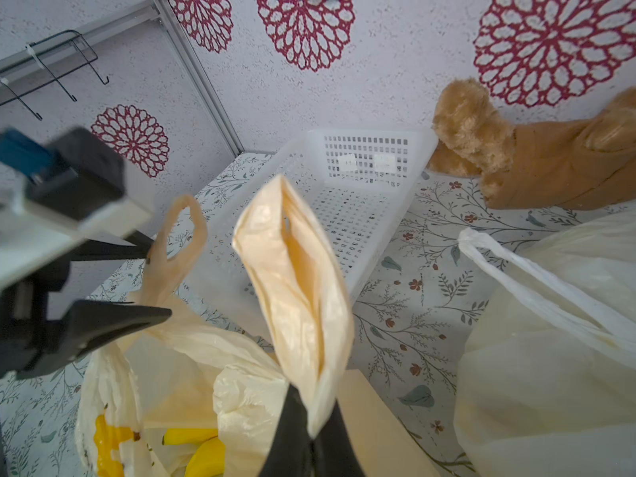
Q1. How far off is the surface at 536,440 from whoever took this picture? No need to be exact.
A1. 6 inches.

Q2. How far into the scene is the surface at 593,344, counting from the camera? No need to be exact.
A2. 7 inches.

Q3. What's the distance to the surface at 61,402 from the camera position? No need to be exact.
A3. 16 inches.

Q4. Which has more distance from the camera: the surface at 307,463 or the surface at 378,271?
A4. The surface at 378,271.

Q5. Work out how far the surface at 536,440 is from the surface at 317,458. No need to be exact.
A5. 6 inches.

Q6. Which is the far one, the surface at 317,458 or the surface at 548,443?
A6. The surface at 548,443.

